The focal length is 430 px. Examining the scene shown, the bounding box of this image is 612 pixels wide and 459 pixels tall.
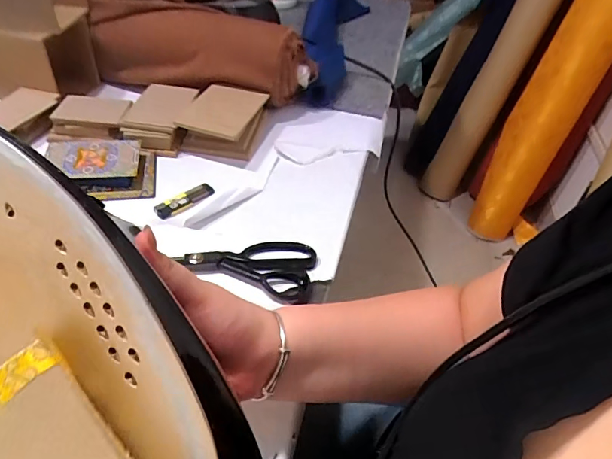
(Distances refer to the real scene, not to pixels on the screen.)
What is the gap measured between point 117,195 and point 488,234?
4.777 ft

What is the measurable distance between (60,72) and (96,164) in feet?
0.828

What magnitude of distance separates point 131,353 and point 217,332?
0.374 feet

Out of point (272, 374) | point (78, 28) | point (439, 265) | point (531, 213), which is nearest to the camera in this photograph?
point (272, 374)

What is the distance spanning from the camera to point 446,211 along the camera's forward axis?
1.887 metres

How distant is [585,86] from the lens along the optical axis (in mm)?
1476

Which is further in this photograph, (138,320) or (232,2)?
(232,2)

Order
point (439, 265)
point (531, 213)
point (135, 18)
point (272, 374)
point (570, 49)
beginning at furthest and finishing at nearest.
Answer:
1. point (439, 265)
2. point (531, 213)
3. point (570, 49)
4. point (135, 18)
5. point (272, 374)

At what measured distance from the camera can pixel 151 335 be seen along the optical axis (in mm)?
173

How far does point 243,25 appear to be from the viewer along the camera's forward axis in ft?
2.256

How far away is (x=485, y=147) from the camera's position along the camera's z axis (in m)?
1.817

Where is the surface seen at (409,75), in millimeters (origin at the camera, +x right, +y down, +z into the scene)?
(523, -783, 2260)

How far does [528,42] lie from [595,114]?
1.146 ft

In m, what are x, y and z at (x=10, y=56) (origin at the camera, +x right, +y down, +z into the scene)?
(-0.437, -0.255, 0.609)

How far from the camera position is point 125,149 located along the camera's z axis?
0.557m

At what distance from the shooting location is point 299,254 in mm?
507

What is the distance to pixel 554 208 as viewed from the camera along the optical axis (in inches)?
68.32

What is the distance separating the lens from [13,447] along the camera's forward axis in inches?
6.12

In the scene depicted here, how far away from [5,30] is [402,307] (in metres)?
0.640

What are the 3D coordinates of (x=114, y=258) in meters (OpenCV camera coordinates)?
(-0.079, 0.012, 0.173)

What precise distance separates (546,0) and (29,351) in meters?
1.887

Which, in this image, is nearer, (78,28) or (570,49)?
(78,28)
